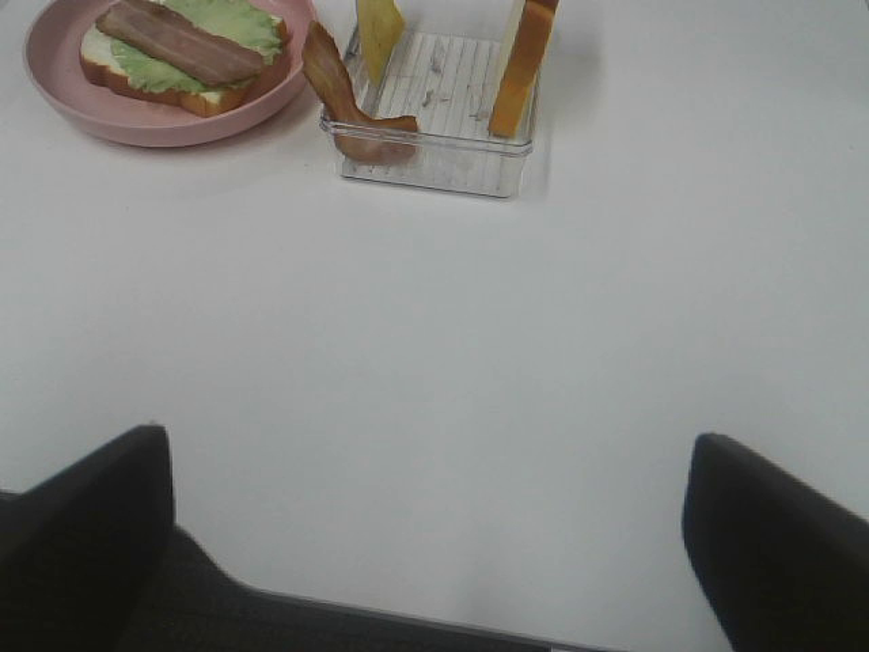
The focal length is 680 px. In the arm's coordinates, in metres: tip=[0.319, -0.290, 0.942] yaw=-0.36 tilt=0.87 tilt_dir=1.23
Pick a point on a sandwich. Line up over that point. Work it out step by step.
Sandwich: pixel (204, 57)
Going straight down, the gripper lands at: (437, 599)
Offset right in the image ≈ -0.158 m
Offset up in the image ≈ 0.348 m
Image right, in the arm's axes = (cos(yaw), sin(yaw)) = (cos(-0.36), sin(-0.36)) = (0.936, -0.352)
Image up, in the arm's axes = (-sin(yaw), cos(yaw)) = (0.352, 0.936)
Move = offset right · image right + offset up · image up = -0.158 · (0.936, -0.352) + 0.348 · (0.352, 0.936) = (-0.025, 0.381) m
Goal = tip + move = (0.319, -0.290) + (-0.025, 0.381) = (0.294, 0.091) m
Length of the move = √((-0.025)² + 0.381²) = 0.382 m
Lined up already (within 0.02 m)? 0.382 ≥ 0.02, so no
